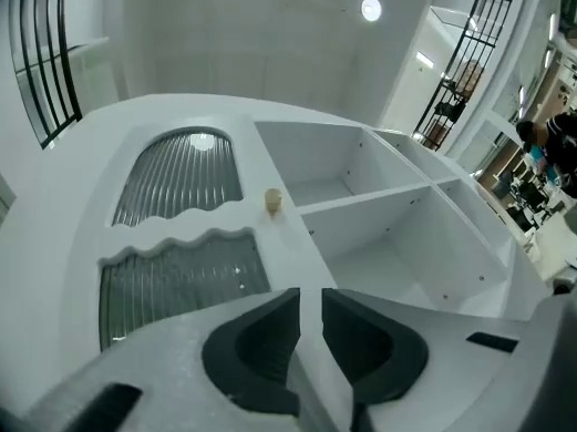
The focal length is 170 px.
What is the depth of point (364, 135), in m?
0.560
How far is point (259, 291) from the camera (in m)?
0.140
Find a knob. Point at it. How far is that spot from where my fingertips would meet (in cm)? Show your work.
Where the fingertips would meet: at (324, 283), depth ≈ 11.0 cm
Knob: at (272, 198), depth ≈ 18.7 cm
Forward = object depth - fingertip depth = 18.7 - 11.0 = 7.7 cm
Right of the fingertips ≈ -5.4 cm
Down from the fingertips ≈ -6.2 cm
Total distance = √(forward² + right² + down²) = √(7.7² + (-5.4)² + (-6.2)²) = 11.3 cm
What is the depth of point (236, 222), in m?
0.176
